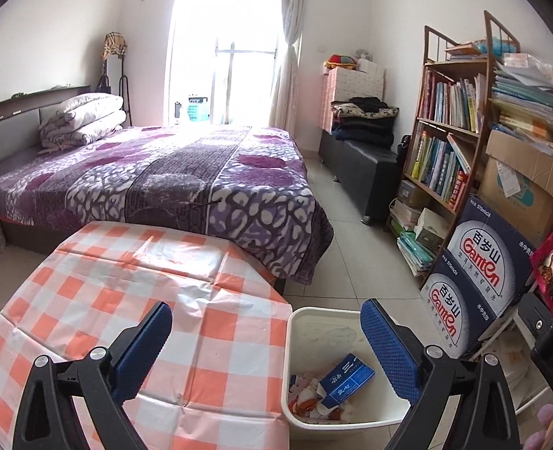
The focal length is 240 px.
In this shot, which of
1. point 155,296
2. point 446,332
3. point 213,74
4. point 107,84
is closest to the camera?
point 155,296

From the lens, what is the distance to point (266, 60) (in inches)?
83.02

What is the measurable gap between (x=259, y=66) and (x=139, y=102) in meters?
1.422

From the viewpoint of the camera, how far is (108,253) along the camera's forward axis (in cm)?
43.1

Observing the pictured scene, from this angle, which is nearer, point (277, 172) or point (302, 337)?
point (302, 337)

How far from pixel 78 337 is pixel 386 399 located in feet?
1.843

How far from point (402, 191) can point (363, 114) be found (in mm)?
841

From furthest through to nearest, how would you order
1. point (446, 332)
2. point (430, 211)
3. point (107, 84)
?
1. point (107, 84)
2. point (430, 211)
3. point (446, 332)

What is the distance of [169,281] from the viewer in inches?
15.79

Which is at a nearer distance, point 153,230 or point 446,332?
point 153,230

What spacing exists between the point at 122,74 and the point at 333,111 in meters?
2.412

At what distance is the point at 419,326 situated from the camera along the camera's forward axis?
680mm

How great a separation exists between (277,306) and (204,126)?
167.1cm

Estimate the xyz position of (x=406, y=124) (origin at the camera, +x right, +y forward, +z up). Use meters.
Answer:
(0.954, 1.422, 0.746)

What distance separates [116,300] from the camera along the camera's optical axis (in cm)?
34.6

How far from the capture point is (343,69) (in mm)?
1629

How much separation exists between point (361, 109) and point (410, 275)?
1318mm

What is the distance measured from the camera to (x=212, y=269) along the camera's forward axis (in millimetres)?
464

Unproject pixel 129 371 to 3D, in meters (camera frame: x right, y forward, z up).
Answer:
(-0.052, 0.059, -0.051)

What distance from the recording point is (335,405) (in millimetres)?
382

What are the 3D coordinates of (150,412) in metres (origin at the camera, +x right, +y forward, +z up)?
(-0.161, 0.197, -0.240)

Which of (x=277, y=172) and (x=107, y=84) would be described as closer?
(x=277, y=172)

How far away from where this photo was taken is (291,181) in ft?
2.318
